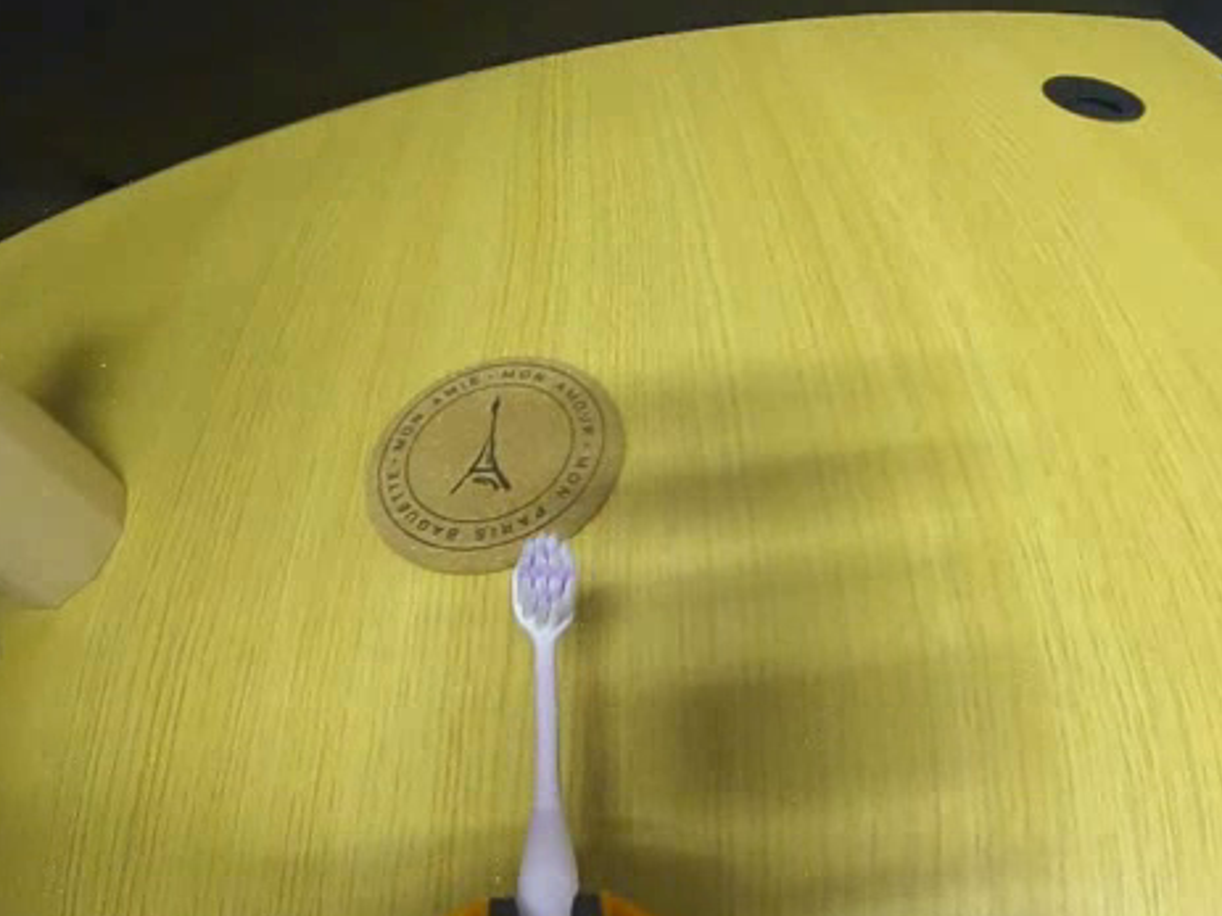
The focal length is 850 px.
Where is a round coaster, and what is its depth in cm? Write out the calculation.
Pixel: (500, 447)
Endpoints: (376, 522), (610, 405)
Apparent span = √((610 - 376)² + (522 - 405)²) = 262 px
Real span ≈ 8.9 cm
Distance from the camera = focal length · real span / apparent span = 850 · 8.9 / 262 = 28.9 cm
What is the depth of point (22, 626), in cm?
31.0
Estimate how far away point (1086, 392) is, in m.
0.23
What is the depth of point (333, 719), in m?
0.24
